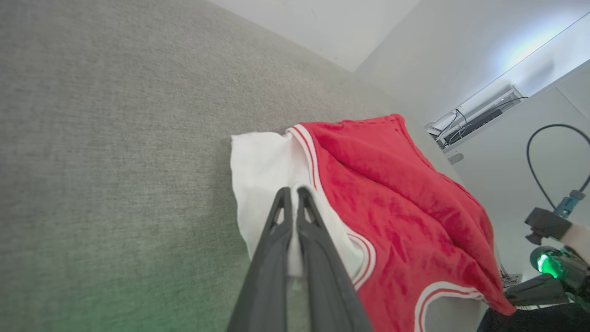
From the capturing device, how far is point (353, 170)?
0.211 metres

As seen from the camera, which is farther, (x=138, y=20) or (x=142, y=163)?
(x=138, y=20)

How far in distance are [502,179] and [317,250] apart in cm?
147.1

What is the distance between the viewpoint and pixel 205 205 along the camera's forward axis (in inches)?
4.95

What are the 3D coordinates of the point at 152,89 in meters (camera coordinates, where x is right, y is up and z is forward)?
(-0.089, 0.044, 0.145)

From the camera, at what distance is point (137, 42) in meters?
0.160

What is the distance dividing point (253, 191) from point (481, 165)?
145.3cm

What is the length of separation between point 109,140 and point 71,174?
0.023 metres

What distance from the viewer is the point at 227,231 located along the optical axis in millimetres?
126

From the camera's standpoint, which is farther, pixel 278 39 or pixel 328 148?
pixel 278 39

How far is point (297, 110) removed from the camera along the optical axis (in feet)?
0.736

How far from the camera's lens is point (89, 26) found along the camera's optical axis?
0.479 feet

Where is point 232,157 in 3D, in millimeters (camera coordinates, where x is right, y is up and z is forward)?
(-37, 0, 140)

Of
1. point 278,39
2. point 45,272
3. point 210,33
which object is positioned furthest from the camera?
point 278,39

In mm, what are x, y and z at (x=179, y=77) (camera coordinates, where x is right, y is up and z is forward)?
(-81, 57, 163)

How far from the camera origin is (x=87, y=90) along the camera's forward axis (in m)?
0.122

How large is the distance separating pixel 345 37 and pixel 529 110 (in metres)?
1.008

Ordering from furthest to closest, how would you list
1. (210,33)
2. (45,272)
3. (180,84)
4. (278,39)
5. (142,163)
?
(278,39) → (210,33) → (180,84) → (142,163) → (45,272)

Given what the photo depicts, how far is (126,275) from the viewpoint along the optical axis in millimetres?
93

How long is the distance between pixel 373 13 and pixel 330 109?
49.8 centimetres

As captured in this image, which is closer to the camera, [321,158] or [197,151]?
[197,151]

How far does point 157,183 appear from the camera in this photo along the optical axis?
0.383ft

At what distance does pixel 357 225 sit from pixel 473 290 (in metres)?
0.191
